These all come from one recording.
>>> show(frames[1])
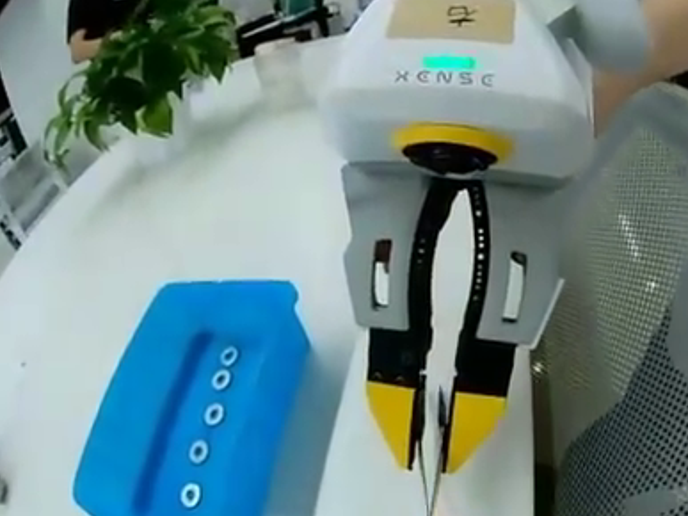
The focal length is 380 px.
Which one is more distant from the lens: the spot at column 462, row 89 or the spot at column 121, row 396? the spot at column 121, row 396
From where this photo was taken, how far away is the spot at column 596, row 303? 20.1 centimetres
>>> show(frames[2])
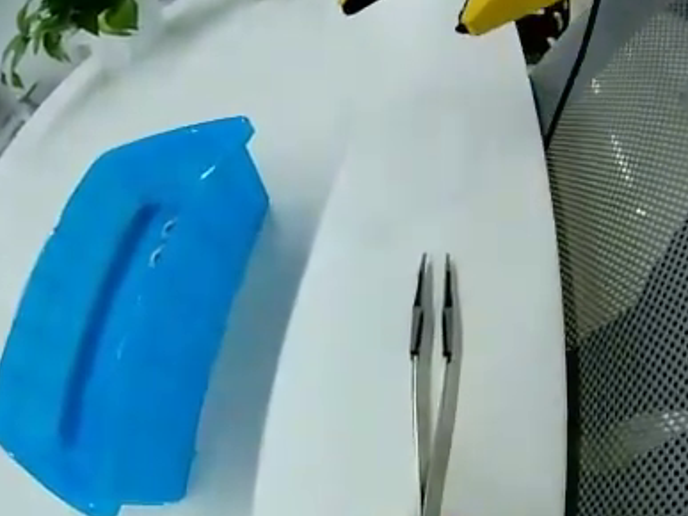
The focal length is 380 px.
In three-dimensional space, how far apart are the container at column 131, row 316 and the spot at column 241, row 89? 20.7 centimetres
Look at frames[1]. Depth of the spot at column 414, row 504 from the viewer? 15.8 centimetres
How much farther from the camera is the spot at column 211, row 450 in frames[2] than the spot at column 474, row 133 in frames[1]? 6.6 centimetres
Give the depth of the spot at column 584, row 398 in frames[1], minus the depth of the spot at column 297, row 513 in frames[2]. 6.6 centimetres
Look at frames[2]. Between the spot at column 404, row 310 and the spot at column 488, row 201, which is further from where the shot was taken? the spot at column 488, row 201
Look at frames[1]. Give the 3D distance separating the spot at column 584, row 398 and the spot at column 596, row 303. 6.3 centimetres
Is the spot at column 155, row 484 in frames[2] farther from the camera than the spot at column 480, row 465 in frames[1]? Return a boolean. false
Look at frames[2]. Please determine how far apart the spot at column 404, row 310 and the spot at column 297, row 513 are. 9.0 centimetres
